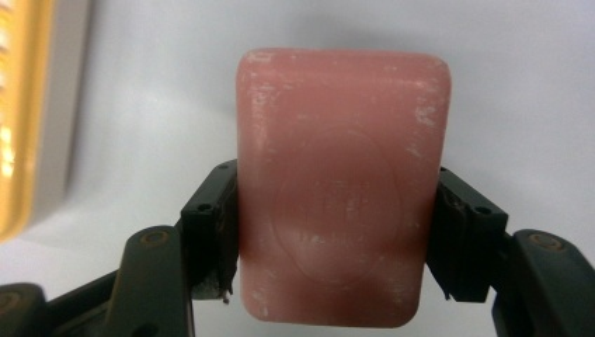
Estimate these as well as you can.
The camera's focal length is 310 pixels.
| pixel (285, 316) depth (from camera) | 76mm. |
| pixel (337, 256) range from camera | 71mm. |
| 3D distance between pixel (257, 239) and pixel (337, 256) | 19mm. |
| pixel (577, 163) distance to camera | 159mm. |
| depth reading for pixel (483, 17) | 142mm. |
